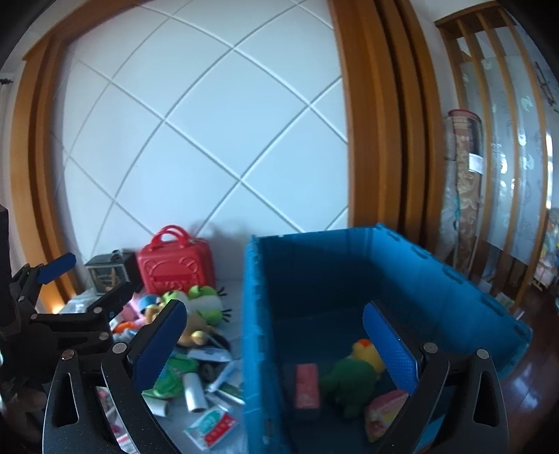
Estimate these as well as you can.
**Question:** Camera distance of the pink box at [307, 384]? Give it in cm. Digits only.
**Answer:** 35.2

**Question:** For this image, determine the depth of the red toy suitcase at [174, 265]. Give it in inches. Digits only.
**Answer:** 27.8

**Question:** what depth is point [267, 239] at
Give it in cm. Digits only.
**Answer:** 58.9

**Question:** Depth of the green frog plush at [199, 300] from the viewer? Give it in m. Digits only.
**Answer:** 0.638

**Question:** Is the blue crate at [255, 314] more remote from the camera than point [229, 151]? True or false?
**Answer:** False.

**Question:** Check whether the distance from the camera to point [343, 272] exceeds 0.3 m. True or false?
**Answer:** True.

